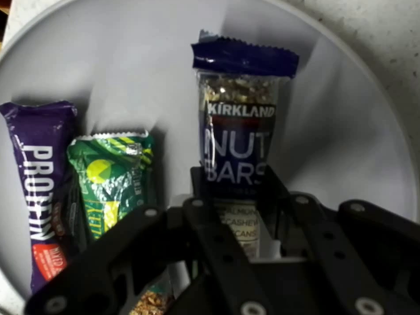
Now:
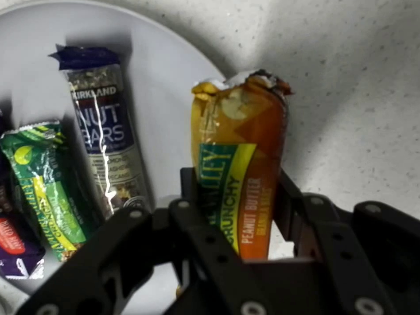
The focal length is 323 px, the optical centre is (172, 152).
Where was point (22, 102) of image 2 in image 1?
[103, 102]
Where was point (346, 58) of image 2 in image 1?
out of view
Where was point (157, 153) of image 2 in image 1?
hidden
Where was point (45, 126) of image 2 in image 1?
[131, 138]
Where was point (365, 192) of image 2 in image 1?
out of view
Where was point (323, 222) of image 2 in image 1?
on the gripper
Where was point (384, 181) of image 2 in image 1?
out of view
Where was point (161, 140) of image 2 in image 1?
hidden
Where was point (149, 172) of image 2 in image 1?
hidden
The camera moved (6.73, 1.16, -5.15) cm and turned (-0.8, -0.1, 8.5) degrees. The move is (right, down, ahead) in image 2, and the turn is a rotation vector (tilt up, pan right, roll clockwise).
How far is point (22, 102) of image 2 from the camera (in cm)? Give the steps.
Match in image 1: (103, 102)
Lens distortion: small
Without the rotation = (103, 102) rotated by (0.8, 0.1, -8.5) degrees = (96, 108)
Parallax in x = 96 − 22 = 74 px
Pixels from centre = 96 − 172 = -76 px
Depth = (focal length × move right − pixels from centre × move ahead) ÷ parallax = (323 × 6.73 − (-76) × (-5.15)) ÷ 74 = (2173.79 − 391.4) ÷ 74 = 1782.39 ÷ 74 = 24.1 cm
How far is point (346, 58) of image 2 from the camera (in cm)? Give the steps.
Match in image 1: out of view, so can't triangulate
Depth ≈ 20.0 cm
